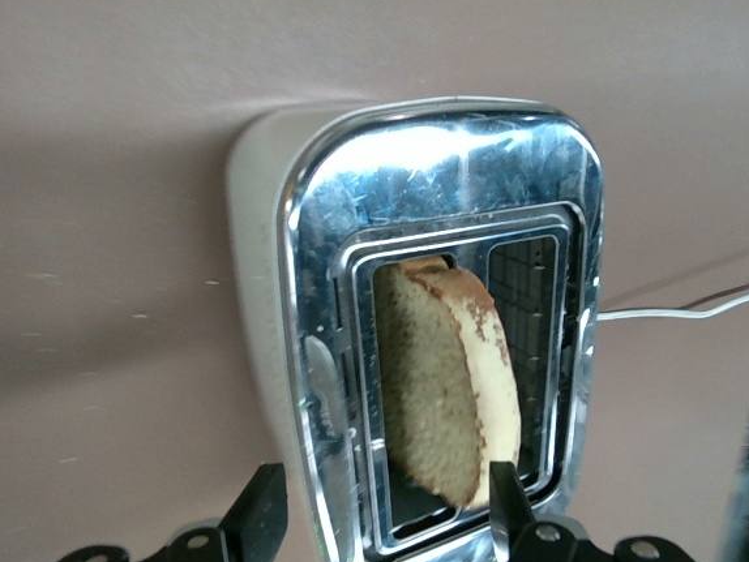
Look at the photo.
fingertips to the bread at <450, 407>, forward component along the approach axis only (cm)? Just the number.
3.5
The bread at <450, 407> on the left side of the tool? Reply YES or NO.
NO
